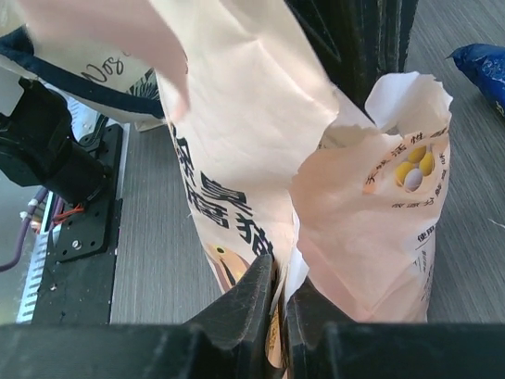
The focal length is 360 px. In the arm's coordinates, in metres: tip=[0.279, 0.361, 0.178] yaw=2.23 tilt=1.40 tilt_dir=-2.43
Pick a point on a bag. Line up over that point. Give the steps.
Bag: pixel (270, 141)
Going straight down, the gripper lands at: (276, 265)
Error right in the picture ≈ 0.017 m
Error up in the picture ≈ 0.012 m
Picture right, in the arm's axes = (cos(yaw), sin(yaw)) = (cos(2.23), sin(2.23)) = (-0.612, 0.790)
Picture up, in the arm's axes = (-sin(yaw), cos(yaw)) = (-0.790, -0.612)
Move = error right * picture right + error up * picture up = 0.017 * (-0.612, 0.790) + 0.012 * (-0.790, -0.612) = (-0.020, 0.006) m
New position = tip + move = (0.279, 0.361) + (-0.020, 0.006) = (0.259, 0.367) m
Distance to move = sqrt((-0.020)^2 + 0.006^2) = 0.021 m
Lined up to begin with (within 0.02 m)? 0.021 >= 0.02, so no
